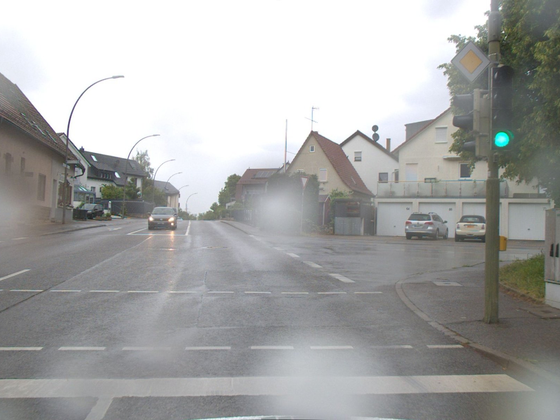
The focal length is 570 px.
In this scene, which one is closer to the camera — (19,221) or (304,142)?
(19,221)

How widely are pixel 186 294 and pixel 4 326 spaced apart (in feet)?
11.0

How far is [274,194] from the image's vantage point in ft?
124

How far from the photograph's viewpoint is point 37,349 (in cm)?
615

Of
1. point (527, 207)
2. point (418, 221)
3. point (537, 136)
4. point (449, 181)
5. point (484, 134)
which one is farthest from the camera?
point (449, 181)

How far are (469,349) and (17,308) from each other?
6383mm

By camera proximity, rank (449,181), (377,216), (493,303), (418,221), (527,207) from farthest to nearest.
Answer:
(449,181), (377,216), (527,207), (418,221), (493,303)

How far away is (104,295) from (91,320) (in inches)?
83.8

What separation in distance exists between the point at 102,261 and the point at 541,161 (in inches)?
444

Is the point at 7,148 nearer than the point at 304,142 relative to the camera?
Yes

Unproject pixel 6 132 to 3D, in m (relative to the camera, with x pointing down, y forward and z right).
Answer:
(-3.86, 29.24, -14.18)

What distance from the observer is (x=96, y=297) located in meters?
9.71

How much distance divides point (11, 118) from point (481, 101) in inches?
984

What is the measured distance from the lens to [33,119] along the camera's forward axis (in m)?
39.5

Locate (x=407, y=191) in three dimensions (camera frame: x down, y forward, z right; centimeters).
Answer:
(-123, 3889, 874)

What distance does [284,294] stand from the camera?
10290 mm

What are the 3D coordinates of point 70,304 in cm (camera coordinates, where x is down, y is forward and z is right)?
(142, 886, -328)

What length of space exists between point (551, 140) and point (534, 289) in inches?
122

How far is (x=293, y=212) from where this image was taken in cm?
3189

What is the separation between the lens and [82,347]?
20.5 ft

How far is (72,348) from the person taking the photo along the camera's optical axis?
6226 mm

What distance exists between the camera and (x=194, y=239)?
2678 cm

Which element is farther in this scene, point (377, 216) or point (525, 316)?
point (377, 216)
